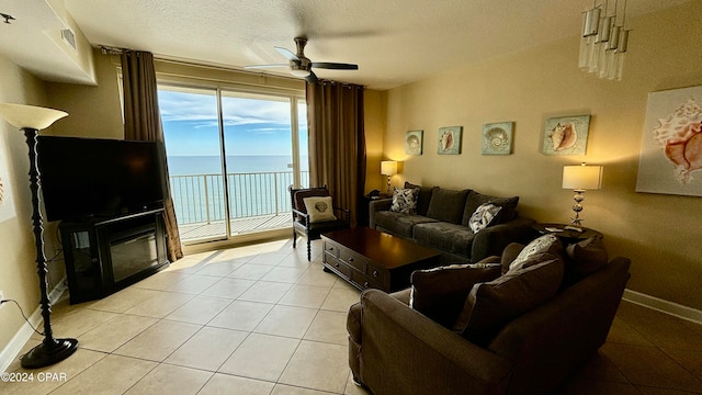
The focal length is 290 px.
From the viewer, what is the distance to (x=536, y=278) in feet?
4.18

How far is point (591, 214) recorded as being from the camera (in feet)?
9.54

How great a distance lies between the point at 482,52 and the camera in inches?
135

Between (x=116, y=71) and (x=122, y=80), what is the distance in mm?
108

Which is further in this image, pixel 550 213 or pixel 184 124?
pixel 184 124

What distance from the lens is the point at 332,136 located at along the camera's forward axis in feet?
16.3

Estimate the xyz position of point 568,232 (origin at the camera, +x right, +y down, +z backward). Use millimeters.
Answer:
(2016, 320, -2643)

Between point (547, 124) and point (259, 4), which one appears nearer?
point (259, 4)

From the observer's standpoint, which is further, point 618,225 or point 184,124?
point 184,124

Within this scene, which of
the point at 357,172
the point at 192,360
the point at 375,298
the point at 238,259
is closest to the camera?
the point at 375,298

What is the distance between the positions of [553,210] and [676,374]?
172 cm

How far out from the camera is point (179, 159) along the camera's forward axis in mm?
4293

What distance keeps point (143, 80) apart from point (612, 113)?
16.7ft

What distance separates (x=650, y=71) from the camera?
2.48 meters

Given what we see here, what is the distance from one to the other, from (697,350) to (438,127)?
11.4ft

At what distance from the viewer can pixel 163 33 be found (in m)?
2.89

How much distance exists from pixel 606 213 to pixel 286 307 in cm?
323

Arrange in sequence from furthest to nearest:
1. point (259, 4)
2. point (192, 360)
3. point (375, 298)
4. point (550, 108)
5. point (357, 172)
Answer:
point (357, 172)
point (550, 108)
point (259, 4)
point (192, 360)
point (375, 298)

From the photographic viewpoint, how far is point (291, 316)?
2.47 m

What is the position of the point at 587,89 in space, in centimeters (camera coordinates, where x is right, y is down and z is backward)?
(237, -108, -286)

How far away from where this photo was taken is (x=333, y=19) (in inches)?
102

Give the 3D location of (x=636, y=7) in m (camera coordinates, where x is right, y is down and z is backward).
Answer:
(2.37, -1.58, -2.37)

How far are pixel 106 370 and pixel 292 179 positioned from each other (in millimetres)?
3492
